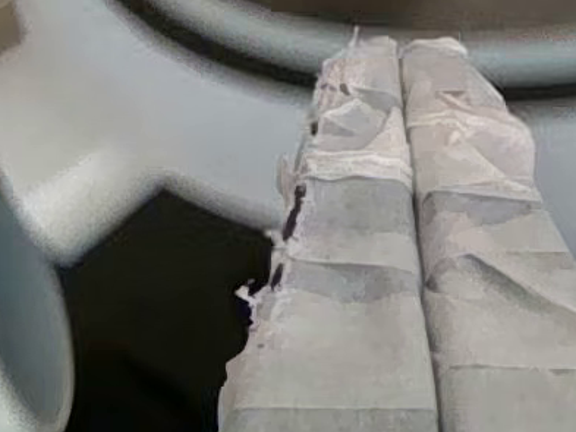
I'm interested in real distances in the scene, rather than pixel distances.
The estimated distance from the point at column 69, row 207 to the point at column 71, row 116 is 2.5 centimetres.
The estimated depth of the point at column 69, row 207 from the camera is 25.0 centimetres.
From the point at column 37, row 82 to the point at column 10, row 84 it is 0.8 centimetres.
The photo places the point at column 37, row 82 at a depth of 26.1 centimetres.
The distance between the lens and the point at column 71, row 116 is 25.4 centimetres.
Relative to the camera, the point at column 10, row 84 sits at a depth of 26.3 centimetres.
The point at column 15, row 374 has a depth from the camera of 22.5 centimetres.
